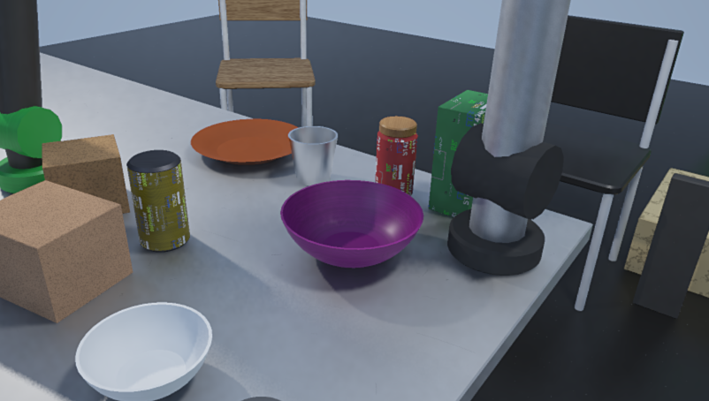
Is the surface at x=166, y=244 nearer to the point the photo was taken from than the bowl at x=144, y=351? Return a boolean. false
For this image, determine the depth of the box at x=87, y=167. The camera sees the box at x=87, y=167 at a depth of 80.4 cm.
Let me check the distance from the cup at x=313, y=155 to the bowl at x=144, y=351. The real-world distance between the cup at x=313, y=155 and the bowl at x=144, y=351 is approximately 42.1 cm.
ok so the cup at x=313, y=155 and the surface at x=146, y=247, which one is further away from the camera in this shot Looking at the cup at x=313, y=155 and the surface at x=146, y=247, the one further back is the cup at x=313, y=155.
